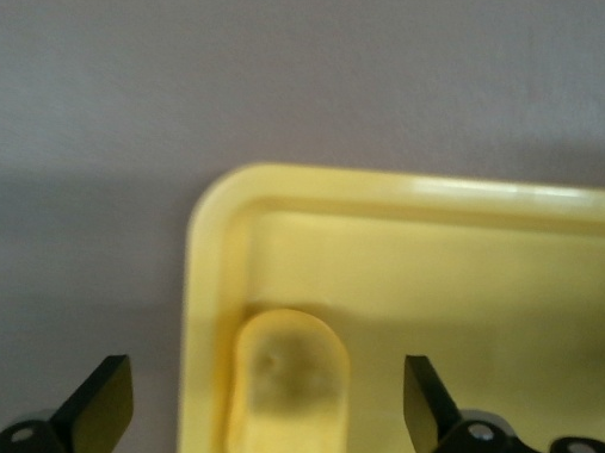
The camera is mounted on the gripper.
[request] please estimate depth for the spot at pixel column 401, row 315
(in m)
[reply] 0.236 m
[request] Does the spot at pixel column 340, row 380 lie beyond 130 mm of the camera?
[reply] yes
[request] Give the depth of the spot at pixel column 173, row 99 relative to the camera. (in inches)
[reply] 8.9 in
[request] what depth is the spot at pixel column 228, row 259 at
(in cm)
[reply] 22.8 cm
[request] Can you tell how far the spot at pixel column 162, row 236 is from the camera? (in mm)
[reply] 236 mm
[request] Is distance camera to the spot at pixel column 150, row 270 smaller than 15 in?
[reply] yes
